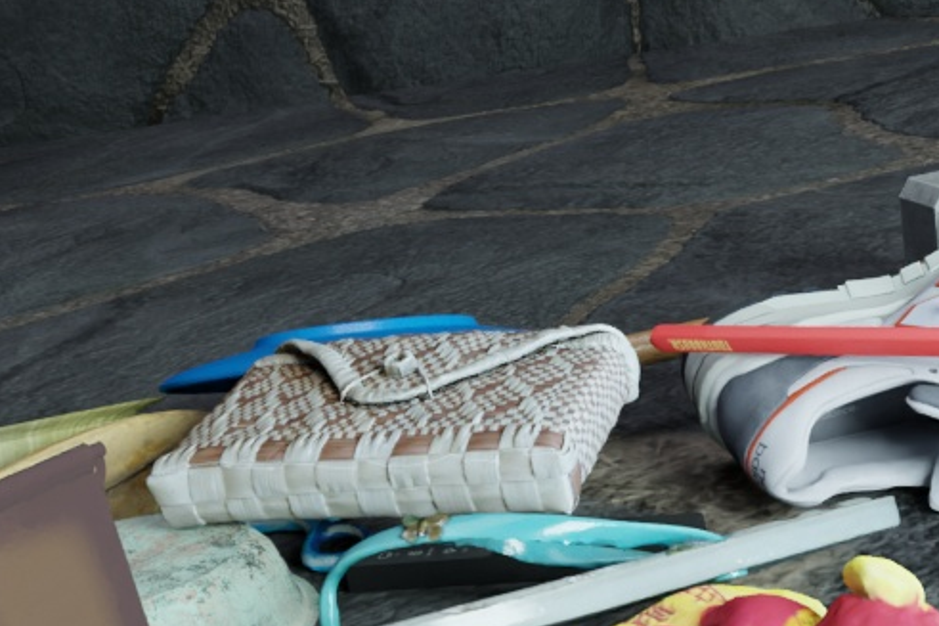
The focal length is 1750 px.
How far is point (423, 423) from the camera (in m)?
0.712
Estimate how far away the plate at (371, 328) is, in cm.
94.7
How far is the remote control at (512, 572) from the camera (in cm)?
73.4
